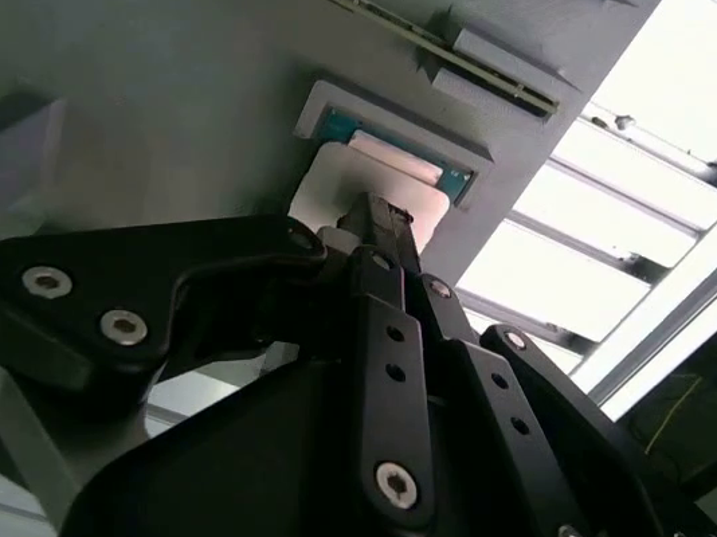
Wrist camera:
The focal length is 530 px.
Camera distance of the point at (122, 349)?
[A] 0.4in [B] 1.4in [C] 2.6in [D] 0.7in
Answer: [C] 2.6in
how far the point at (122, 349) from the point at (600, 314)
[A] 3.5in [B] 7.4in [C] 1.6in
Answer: [B] 7.4in
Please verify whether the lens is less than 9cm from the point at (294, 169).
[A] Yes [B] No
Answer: [B] No
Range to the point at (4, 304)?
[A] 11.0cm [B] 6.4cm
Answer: [B] 6.4cm
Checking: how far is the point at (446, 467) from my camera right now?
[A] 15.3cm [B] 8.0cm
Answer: [B] 8.0cm
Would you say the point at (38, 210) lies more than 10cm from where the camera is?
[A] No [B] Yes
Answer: [B] Yes
